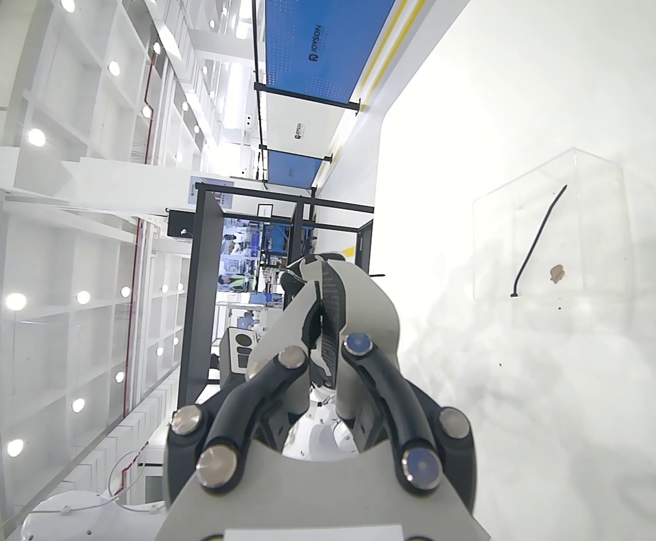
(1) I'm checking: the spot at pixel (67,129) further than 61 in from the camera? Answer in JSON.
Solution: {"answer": true}
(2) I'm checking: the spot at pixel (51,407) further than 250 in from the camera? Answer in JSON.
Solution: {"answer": false}
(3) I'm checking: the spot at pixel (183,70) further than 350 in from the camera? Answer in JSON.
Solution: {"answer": false}
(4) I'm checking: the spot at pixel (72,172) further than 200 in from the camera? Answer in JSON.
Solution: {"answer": false}
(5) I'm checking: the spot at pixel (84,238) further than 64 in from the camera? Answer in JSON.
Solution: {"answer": true}
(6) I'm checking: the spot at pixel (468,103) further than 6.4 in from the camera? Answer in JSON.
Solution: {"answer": true}
